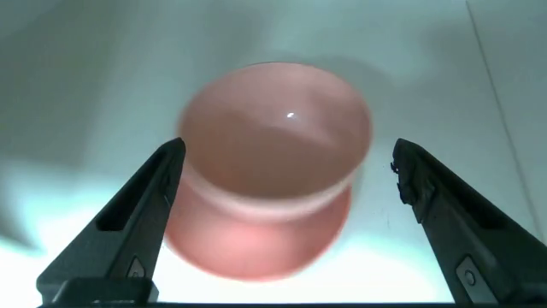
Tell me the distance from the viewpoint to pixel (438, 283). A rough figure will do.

19 cm.

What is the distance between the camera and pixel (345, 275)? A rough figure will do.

20 cm.

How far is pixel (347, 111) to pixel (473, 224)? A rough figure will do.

15 cm.

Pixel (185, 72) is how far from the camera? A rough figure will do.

36 cm.

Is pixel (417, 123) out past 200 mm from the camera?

Yes.

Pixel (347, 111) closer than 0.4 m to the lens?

Yes.

